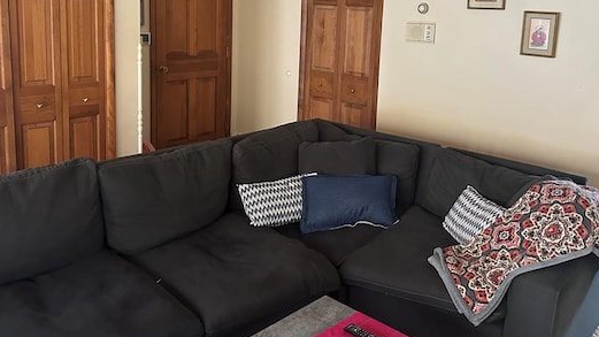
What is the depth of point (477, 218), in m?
2.680
